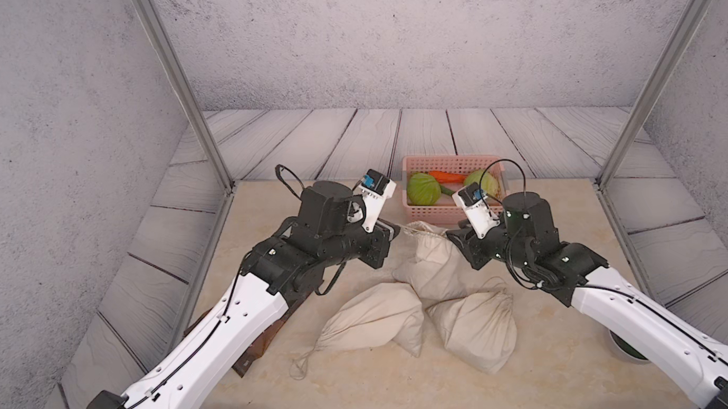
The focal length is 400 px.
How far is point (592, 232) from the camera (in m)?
1.114
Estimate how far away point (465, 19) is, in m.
0.907
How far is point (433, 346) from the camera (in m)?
0.893
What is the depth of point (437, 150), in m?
1.180
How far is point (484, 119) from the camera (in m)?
1.108
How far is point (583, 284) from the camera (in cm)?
52.7
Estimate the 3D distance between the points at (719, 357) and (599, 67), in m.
0.775
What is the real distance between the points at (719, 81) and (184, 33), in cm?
117.3
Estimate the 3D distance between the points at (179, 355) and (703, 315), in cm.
103.0
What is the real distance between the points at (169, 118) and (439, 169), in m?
0.745
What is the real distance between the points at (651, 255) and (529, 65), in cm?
60.2
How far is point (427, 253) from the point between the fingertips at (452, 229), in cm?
6.9
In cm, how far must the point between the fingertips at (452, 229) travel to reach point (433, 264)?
8.1
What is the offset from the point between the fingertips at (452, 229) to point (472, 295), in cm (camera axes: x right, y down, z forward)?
5.5, 15.0, 7.8
